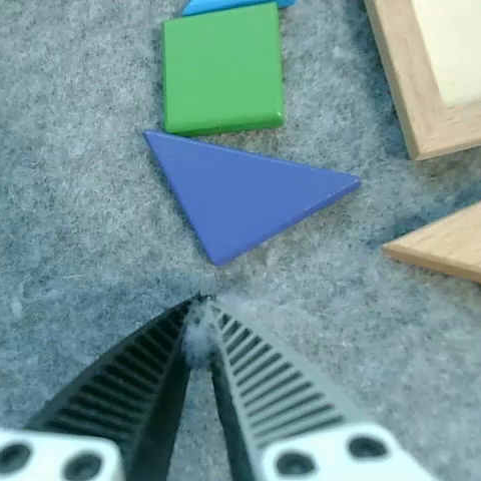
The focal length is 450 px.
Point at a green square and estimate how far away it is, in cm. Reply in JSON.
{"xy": [222, 67], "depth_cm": 13.1}
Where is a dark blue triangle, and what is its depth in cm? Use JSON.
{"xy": [250, 195], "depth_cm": 12.6}
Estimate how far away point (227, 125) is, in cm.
13.0
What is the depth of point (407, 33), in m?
0.122
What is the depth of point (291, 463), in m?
0.073
